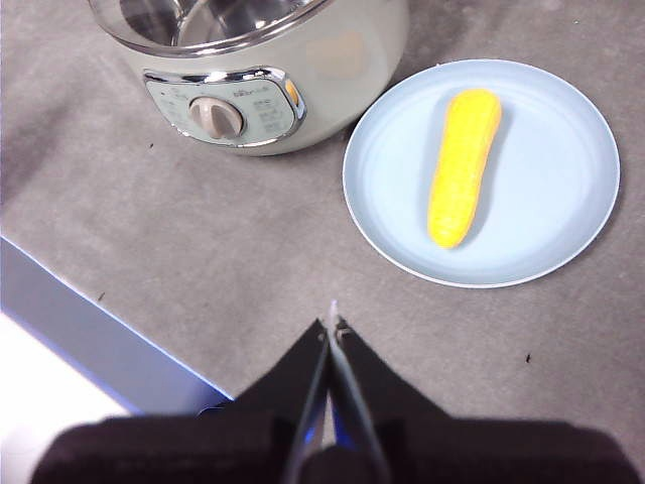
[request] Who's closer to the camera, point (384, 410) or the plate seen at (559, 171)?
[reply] point (384, 410)
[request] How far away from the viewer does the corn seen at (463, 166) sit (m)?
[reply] 0.333
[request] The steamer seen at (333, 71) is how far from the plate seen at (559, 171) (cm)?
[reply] 19.0
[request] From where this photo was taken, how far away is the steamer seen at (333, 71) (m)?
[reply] 0.338
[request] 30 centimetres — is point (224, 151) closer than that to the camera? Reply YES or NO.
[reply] NO
